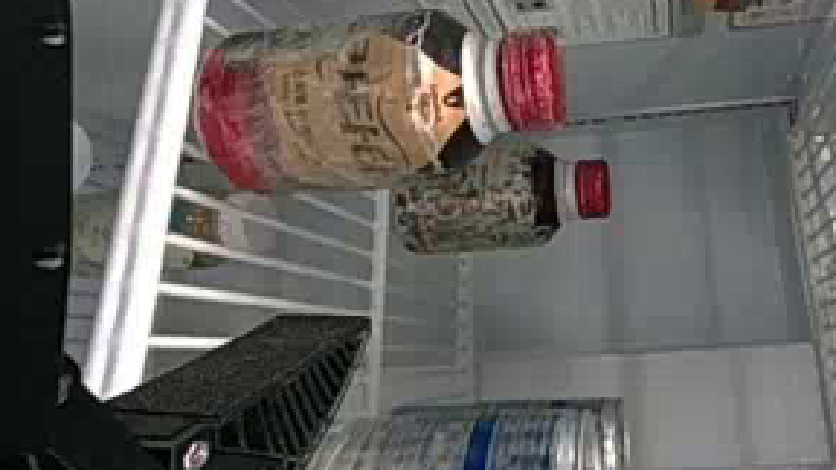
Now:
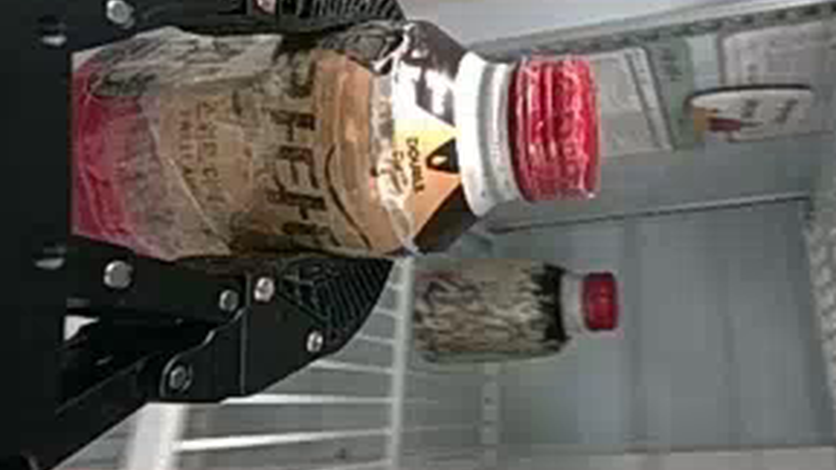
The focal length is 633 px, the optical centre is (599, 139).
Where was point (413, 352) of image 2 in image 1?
[393, 237]
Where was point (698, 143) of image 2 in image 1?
[697, 28]
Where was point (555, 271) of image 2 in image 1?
[546, 157]
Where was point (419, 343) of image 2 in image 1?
[401, 228]
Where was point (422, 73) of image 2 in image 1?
moved
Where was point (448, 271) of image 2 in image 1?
hidden
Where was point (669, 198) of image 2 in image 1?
[654, 99]
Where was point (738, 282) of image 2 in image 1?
[719, 189]
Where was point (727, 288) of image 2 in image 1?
[707, 195]
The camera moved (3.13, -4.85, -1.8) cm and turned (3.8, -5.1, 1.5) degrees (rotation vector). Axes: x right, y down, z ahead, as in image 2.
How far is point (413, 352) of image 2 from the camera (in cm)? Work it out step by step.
Match in image 1: (393, 237)
Lens distortion: small
With the camera's turn undone = (393, 237) rotated by (-3.8, 5.1, -1.5) degrees = (455, 282)
Shift in y = 282 − 352 = -70 px
Pixels from centre = 282 − 139 = 143 px
Depth = (focal length × move down − pixels from centre × move ahead) / shift = (633 × (-4.85) − 143 × (-1.8)) / (-70) = (-3070.05 − (-257.4)) / (-70) = -2812.65 / (-70) = 40.2 cm
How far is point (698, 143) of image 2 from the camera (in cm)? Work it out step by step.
Match in image 1: (697, 28)
Lens distortion: small
With the camera's turn undone = (697, 28) rotated by (-3.8, 5.1, -1.5) degrees = (752, 66)
Shift in y = 66 − 143 = -77 px
Pixels from centre = 66 − 139 = -73 px
Depth = (focal length × move down − pixels from centre × move ahead) / shift = (633 × (-4.85) − (-73) × (-1.8)) / (-77) = (-3070.05 − 131.4) / (-77) = -3201.45 / (-77) = 41.6 cm
